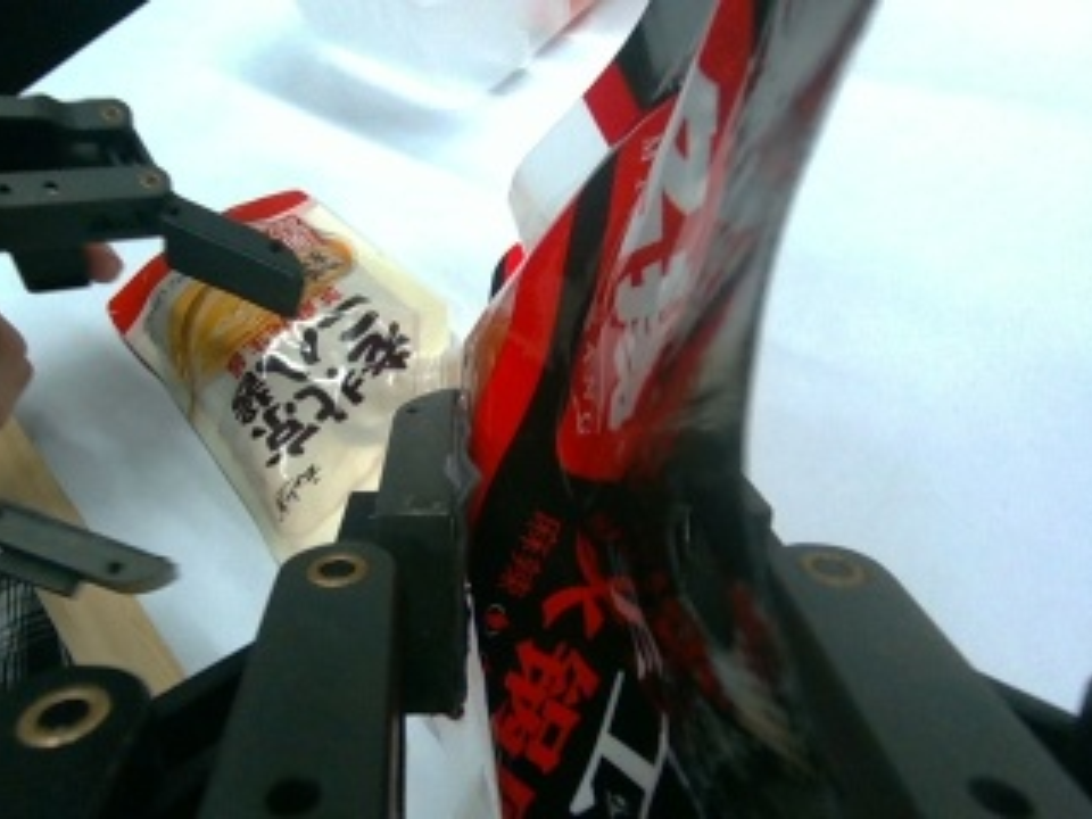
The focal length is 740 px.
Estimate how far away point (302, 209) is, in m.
0.299
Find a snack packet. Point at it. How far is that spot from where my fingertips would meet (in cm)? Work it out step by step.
Where the fingertips would meet: at (531, 466), depth: about 11.2 cm
Snack packet: at (291, 387), depth: about 23.7 cm
Ahead = object depth - fingertip depth = 23.7 - 11.2 = 12.5 cm
Right of the fingertips: about -6.6 cm
Down from the fingertips: about -1.6 cm
Total distance = sqrt(ahead^2 + right^2 + down^2) = sqrt(12.5^2 + (-6.6)^2 + (-1.6)^2) = 14.2 cm
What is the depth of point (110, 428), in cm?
27.3
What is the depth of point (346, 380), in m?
0.237
